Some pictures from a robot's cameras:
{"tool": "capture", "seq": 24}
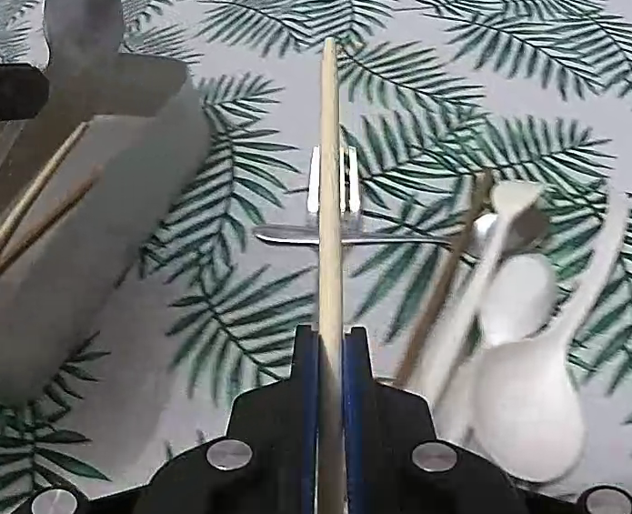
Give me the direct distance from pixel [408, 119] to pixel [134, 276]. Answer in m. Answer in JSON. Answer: {"answer_m": 0.182}
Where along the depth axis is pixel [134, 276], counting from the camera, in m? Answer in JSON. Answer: {"answer_m": 0.282}
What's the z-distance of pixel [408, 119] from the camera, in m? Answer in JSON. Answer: {"answer_m": 0.326}
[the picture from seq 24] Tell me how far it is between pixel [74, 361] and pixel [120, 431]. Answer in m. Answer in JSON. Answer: {"answer_m": 0.048}
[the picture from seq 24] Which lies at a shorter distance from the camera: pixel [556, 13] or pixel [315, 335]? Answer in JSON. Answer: {"answer": "pixel [315, 335]"}
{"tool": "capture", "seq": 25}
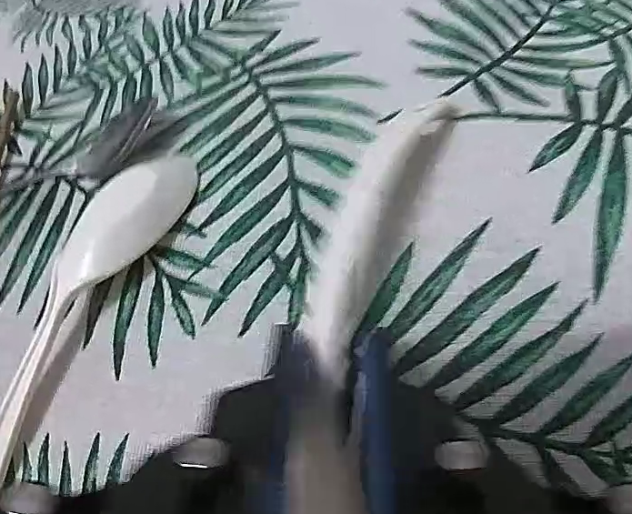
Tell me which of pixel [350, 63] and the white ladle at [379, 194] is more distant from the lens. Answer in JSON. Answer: {"answer": "pixel [350, 63]"}
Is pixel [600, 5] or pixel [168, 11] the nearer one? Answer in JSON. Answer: {"answer": "pixel [600, 5]"}
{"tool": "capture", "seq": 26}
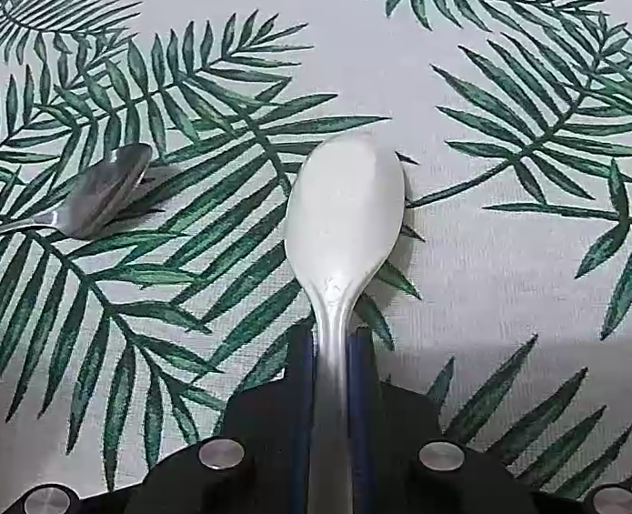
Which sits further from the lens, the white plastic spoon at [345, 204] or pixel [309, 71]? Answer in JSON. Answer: {"answer": "pixel [309, 71]"}
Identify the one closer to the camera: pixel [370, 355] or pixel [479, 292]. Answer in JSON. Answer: {"answer": "pixel [370, 355]"}
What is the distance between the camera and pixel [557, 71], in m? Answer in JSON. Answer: {"answer_m": 0.181}
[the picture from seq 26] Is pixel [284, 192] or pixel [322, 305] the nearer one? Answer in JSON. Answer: {"answer": "pixel [322, 305]"}
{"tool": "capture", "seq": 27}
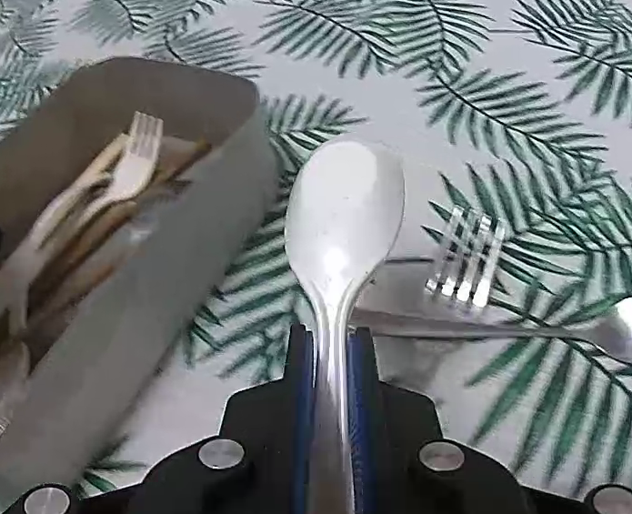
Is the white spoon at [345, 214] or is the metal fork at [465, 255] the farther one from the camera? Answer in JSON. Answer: {"answer": "metal fork"}
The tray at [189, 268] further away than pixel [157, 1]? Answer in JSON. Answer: {"answer": false}
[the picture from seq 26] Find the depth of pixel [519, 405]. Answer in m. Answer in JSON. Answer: {"answer_m": 0.126}
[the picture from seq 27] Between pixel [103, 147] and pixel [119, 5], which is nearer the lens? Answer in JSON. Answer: {"answer": "pixel [103, 147]"}
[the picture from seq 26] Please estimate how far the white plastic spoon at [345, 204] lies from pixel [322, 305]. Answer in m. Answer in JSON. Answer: {"answer_m": 0.028}
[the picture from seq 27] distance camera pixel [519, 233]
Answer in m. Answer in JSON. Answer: {"answer_m": 0.238}
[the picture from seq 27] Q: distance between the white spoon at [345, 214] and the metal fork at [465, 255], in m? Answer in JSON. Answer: {"answer_m": 0.112}
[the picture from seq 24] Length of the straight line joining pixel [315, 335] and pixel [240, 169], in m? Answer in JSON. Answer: {"answer_m": 0.215}
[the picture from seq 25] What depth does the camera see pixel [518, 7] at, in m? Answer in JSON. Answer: {"answer_m": 0.191}
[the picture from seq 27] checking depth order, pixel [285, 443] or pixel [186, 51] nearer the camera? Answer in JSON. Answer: {"answer": "pixel [285, 443]"}
